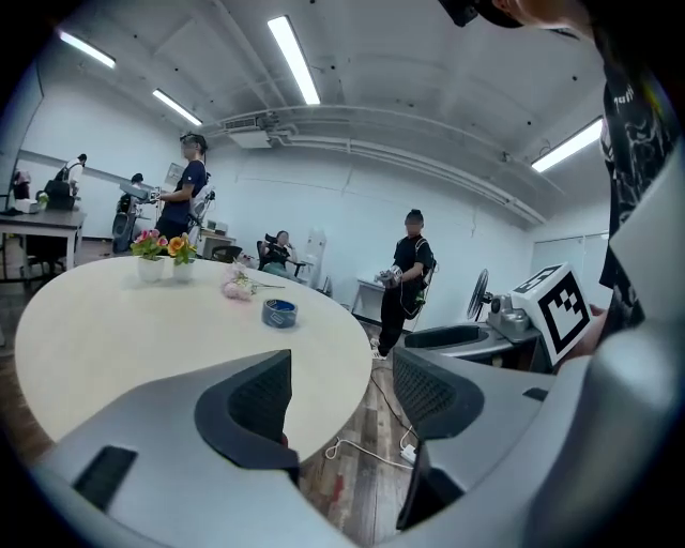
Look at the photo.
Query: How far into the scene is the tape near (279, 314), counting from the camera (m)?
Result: 0.377 m
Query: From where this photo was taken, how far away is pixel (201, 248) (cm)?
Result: 328.4 cm
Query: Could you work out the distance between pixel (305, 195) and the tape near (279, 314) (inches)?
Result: 123.6 in
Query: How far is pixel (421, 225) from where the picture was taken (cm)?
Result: 162.2 cm
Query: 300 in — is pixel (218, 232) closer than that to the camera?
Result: Yes
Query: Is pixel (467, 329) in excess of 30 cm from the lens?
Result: No
